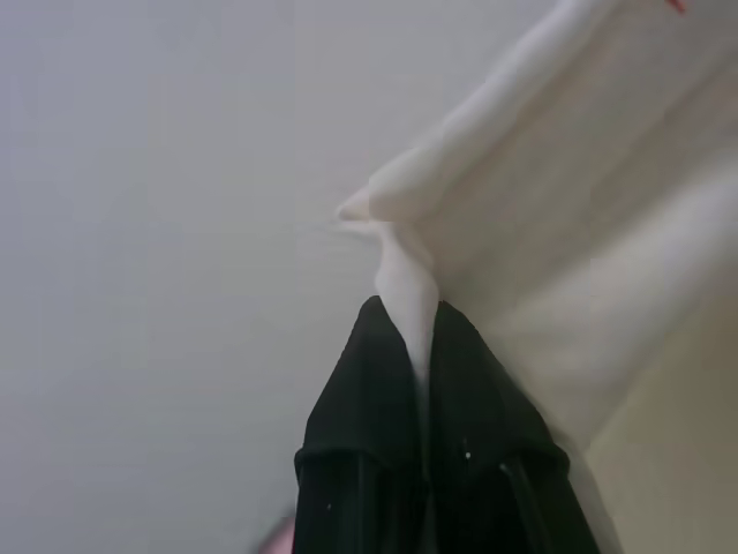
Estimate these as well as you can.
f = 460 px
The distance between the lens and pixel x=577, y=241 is 9.8 cm.
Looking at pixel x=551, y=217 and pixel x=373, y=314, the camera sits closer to pixel x=373, y=314.
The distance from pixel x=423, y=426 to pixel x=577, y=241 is 5.7 cm.
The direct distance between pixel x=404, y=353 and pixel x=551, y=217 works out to 5.0 cm.
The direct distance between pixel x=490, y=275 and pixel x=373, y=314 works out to 3.5 cm.
